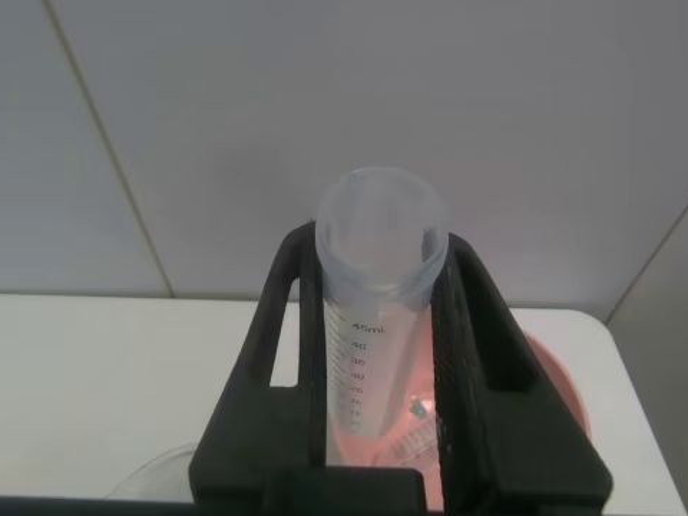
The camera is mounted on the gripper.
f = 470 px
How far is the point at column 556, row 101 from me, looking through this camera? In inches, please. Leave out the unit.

10.8

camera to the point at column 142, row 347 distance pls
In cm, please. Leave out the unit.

38.5

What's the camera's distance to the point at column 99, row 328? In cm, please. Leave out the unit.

39.7

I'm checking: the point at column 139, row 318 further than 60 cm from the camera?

no

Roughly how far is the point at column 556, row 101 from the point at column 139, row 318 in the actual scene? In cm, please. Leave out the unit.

36.2

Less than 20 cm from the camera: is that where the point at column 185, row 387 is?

no

